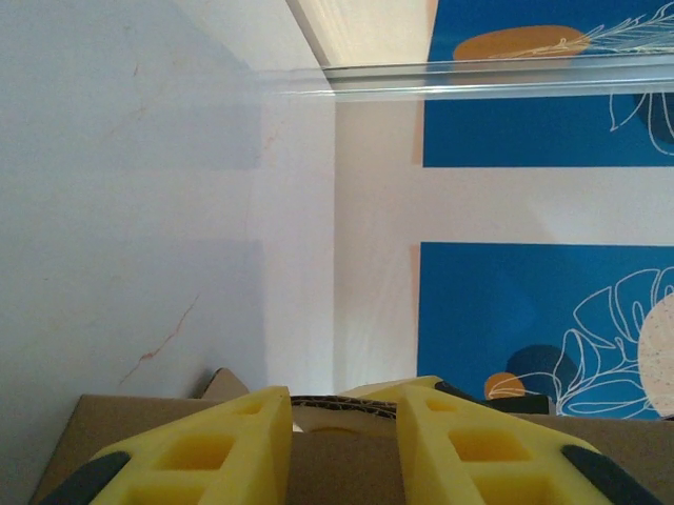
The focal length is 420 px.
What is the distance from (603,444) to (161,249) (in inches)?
6.40

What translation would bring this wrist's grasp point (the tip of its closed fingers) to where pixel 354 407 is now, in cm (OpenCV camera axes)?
(0.3, 1.2, 3.0)

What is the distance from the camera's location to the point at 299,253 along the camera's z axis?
40.3cm

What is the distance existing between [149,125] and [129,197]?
1.23 inches

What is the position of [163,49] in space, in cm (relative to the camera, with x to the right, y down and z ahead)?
(-7.1, -8.2, 16.7)

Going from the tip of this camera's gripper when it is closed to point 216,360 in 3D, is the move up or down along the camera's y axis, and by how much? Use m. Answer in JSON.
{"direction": "down", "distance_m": 0.024}

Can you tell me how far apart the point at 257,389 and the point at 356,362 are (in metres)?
0.385

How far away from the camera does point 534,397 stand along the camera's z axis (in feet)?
0.584

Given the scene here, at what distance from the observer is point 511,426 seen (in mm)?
70

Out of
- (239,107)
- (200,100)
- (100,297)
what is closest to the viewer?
(100,297)

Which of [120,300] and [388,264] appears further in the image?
[388,264]

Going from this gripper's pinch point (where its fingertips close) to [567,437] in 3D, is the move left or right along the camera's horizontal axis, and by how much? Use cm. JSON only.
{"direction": "right", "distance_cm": 3.6}

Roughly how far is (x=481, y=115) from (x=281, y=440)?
61.5 cm

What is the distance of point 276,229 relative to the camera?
1.071ft

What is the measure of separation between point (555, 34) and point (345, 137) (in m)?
0.297

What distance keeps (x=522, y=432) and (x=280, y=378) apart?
299mm

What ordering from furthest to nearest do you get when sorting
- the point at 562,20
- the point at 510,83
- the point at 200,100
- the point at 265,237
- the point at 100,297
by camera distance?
the point at 510,83
the point at 562,20
the point at 265,237
the point at 200,100
the point at 100,297

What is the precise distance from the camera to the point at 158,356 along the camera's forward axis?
0.552ft

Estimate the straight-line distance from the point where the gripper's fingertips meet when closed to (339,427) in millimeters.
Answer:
32

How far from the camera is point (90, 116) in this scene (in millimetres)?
128

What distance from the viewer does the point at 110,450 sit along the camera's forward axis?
0.064 m

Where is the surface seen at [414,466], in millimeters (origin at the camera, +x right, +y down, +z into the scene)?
(14, 40, 77)

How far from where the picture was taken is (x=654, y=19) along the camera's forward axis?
0.420 m

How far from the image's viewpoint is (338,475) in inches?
4.13

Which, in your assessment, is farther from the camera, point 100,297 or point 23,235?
point 100,297

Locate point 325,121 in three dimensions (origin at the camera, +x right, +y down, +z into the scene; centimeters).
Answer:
(-1.5, -16.9, 53.5)

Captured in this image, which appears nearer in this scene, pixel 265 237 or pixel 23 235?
pixel 23 235
